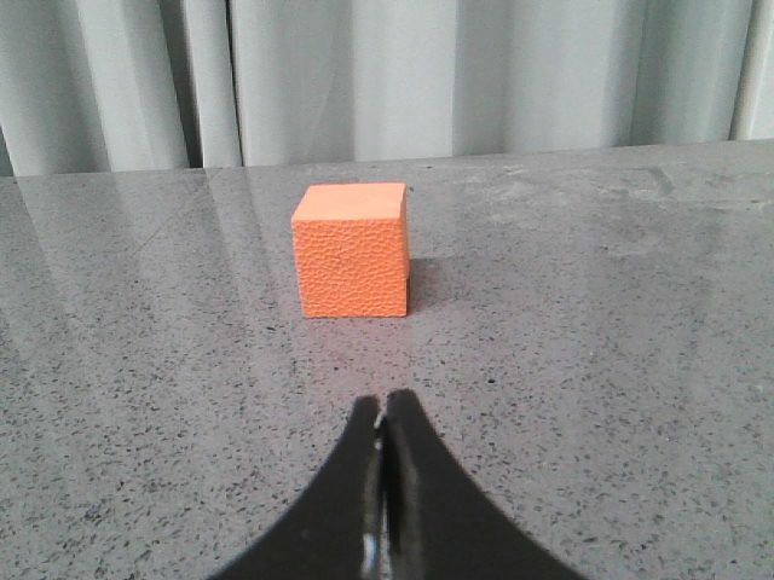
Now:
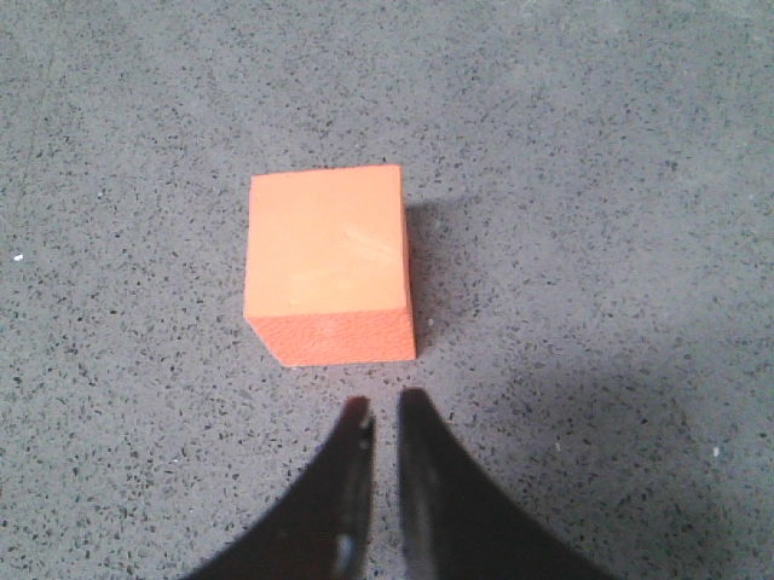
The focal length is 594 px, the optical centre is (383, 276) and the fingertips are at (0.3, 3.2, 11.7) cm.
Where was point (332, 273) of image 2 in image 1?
[354, 208]
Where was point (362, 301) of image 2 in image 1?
[371, 215]
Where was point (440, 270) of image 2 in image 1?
[431, 282]
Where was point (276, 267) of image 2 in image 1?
[318, 206]
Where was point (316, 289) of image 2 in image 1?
[342, 212]
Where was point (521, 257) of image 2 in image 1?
[492, 279]
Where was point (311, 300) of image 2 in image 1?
[338, 215]
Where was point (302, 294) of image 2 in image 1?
[333, 213]
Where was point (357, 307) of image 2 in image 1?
[367, 217]
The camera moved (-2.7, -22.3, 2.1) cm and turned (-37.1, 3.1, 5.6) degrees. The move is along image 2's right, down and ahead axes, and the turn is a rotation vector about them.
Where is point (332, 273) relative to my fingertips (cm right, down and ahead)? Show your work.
Match in image 1: (354, 208)
Lens distortion: small
Without the rotation = (354, 208) rotated by (37.1, -3.1, -5.6) degrees = (270, -284)
Shift in y = -284 - 273 = -557 px
Pixels from centre = -284 - 276 = -560 px
Depth = (focal length * move down - pixels from centre * move ahead) / shift = (594 * (-22.3) - (-560) * 2.1) / (-557) = (-13246.2 - (-1176)) / (-557) = -12070.2 / (-557) = 21.7 cm
Right of the camera = (x - centre x) * depth / focal length = (332 - 383) * 21.7 / 594 = -1.9 cm
Down from the camera = (y - centre y) * depth / focal length = (273 - 276) * 21.7 / 594 = -0.1 cm
From the fingertips = (right, down, depth) - fingertips = (-1.9, -0.1, 21.7) - (0.3, 3.2, 11.7) = (-2.2, -3.3, 10.0) cm
Is that point where the fingertips would close? no
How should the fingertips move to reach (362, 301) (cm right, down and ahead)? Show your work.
Match in image 1: (371, 215)
Lens distortion: small
Without the rotation = (371, 215) rotated by (37.1, -3.1, -5.6) degrees = (295, -273)
Shift in y = -273 - 301 = -574 px
Pixels from centre = -273 - 276 = -549 px
Depth = (focal length * move down - pixels from centre * move ahead) / shift = (594 * (-22.3) - (-549) * 2.1) / (-574) = (-13246.2 - (-1152.9)) / (-574) = -12093.3 / (-574) = 21.1 cm
Right of the camera = (x - centre x) * depth / focal length = (362 - 383) * 21.1 / 594 = -0.7 cm
Down from the camera = (y - centre y) * depth / focal length = (301 - 276) * 21.1 / 594 = 0.9 cm
From the fingertips = (right, down, depth) - fingertips = (-0.7, 0.9, 21.1) - (0.3, 3.2, 11.7) = (-1.0, -2.3, 9.4) cm
Is that point where the fingertips would close? no
